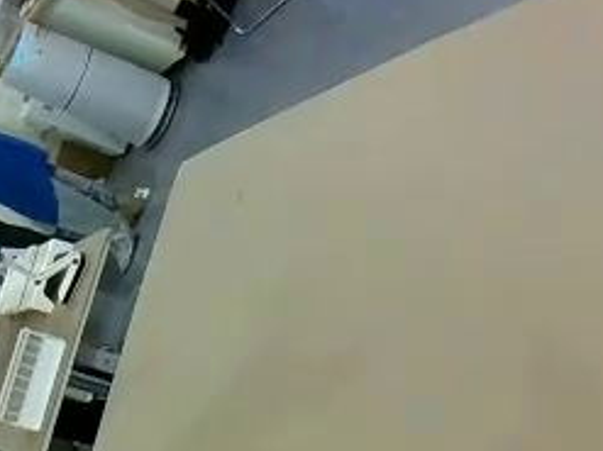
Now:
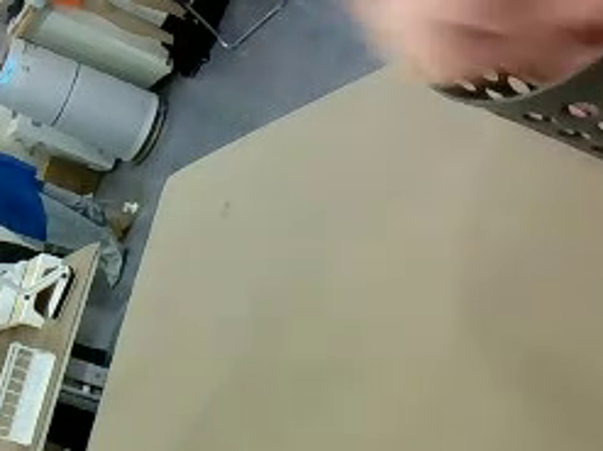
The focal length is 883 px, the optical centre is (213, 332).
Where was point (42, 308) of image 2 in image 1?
[53, 293]
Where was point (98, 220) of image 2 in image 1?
[110, 205]
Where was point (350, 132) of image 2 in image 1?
[365, 120]
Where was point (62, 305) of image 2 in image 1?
[72, 291]
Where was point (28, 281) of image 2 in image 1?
[38, 266]
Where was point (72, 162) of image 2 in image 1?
[83, 146]
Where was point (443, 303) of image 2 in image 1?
[458, 295]
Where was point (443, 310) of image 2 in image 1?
[457, 302]
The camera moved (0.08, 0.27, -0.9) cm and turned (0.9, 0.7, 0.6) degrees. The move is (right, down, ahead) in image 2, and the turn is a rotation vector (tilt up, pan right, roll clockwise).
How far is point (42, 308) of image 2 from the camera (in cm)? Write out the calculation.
Match in image 1: (53, 293)
Lens distortion: small
Without the rotation = (53, 293) rotated by (-0.9, -0.7, -0.6) degrees = (42, 309)
Parallax in y = 309 - 308 = 1 px, too small to triangulate
Depth by eye ≈ 224.6 cm
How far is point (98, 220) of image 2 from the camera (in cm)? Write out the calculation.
Match in image 1: (110, 205)
Lens distortion: small
Without the rotation = (110, 205) rotated by (-0.9, -0.7, -0.6) degrees = (98, 220)
Parallax in x = 98 - 98 = 0 px, too small to triangulate
Depth by eye ≈ 426.6 cm
